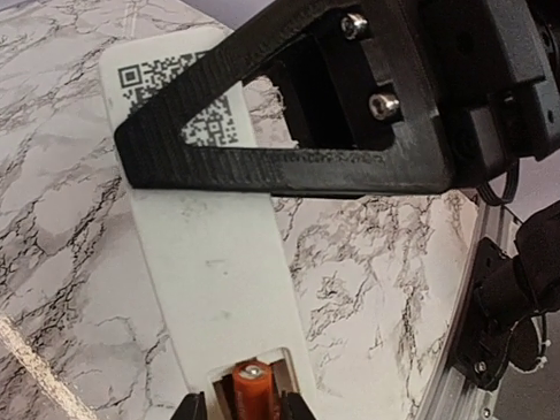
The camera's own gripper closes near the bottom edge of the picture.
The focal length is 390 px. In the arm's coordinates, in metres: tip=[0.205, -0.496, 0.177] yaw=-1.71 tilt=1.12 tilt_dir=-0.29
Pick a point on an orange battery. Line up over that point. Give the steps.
Orange battery: at (253, 413)
Going straight down, the gripper lands at: (243, 410)
Error right in the picture ≈ 0.003 m
Error up in the picture ≈ -0.001 m
Picture right, in the arm's axes = (cos(yaw), sin(yaw)) = (cos(-1.71), sin(-1.71)) = (-0.139, -0.990)
Picture up, in the arm's axes = (-sin(yaw), cos(yaw)) = (0.990, -0.139)
Move = error right * picture right + error up * picture up = 0.003 * (-0.139, -0.990) + (-0.001) * (0.990, -0.139) = (-0.001, -0.003) m
Goal = tip + move = (0.205, -0.496) + (-0.001, -0.003) = (0.204, -0.499) m
Distance to move = sqrt((-0.001)^2 + (-0.003)^2) = 0.003 m
Lined up to begin with (within 0.02 m)? 0.003 < 0.02, so yes
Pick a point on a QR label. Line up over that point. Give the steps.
QR label: at (148, 77)
Going straight down, the gripper lands at: (243, 410)
Error right in the picture ≈ -0.037 m
Error up in the picture ≈ 0.064 m
Picture right, in the arm's axes = (cos(yaw), sin(yaw)) = (cos(-1.71), sin(-1.71)) = (-0.139, -0.990)
Picture up, in the arm's axes = (-sin(yaw), cos(yaw)) = (0.990, -0.139)
Move = error right * picture right + error up * picture up = -0.037 * (-0.139, -0.990) + 0.064 * (0.990, -0.139) = (0.069, 0.028) m
Goal = tip + move = (0.205, -0.496) + (0.069, 0.028) = (0.274, -0.468) m
Distance to move = sqrt(0.069^2 + 0.028^2) = 0.074 m
Lined up to begin with (within 0.02 m)? 0.074 >= 0.02, so no
